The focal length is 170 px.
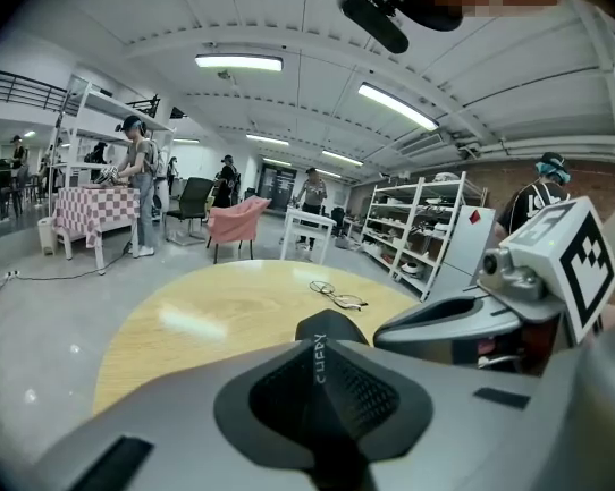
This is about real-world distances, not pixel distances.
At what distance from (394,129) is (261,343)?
4.11m

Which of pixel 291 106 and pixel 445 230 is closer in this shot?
pixel 445 230

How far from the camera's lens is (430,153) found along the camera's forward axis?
106.39 inches

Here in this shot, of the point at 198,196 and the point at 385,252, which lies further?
the point at 385,252

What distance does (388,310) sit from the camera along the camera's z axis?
1.073ft

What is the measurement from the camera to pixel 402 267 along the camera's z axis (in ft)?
9.44

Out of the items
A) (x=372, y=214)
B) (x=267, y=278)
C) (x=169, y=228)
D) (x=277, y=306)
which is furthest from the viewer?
(x=372, y=214)

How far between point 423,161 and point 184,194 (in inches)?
178.31

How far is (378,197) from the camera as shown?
4.55 m

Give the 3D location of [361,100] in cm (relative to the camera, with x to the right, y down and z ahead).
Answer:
(85.5, -249.2, 237.1)

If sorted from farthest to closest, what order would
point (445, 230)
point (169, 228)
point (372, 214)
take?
1. point (372, 214)
2. point (169, 228)
3. point (445, 230)

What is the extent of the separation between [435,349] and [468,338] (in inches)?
0.91

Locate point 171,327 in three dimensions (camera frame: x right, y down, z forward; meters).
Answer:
(-0.162, 0.093, 0.163)

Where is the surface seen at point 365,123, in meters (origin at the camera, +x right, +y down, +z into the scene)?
(1.154, -2.566, 3.049)

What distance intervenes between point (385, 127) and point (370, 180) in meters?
2.35

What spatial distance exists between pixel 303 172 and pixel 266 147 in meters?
1.53

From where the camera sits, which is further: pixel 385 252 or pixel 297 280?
pixel 385 252

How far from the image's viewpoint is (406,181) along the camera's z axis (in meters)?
3.47

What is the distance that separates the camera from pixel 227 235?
6.552 ft

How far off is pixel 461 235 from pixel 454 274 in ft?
1.77

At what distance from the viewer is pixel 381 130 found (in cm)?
313.6

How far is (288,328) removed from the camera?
22.0cm

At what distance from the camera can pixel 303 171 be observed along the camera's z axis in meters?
5.70
